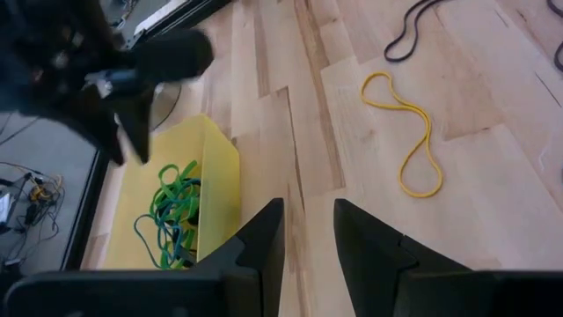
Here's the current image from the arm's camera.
Q1. What is the lateral distance, with direction, from the gripper tips to the shallow yellow plastic bin near x=194, y=140 in mm? No need to be exact. Return JSON. Use signs: + is right.
A1. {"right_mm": -116}

Q2. Determine the axial distance between the fingertips and the shallow yellow plastic bin near x=194, y=140. (in mm) No need to be exact. Return JSON.
A2. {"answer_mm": 227}

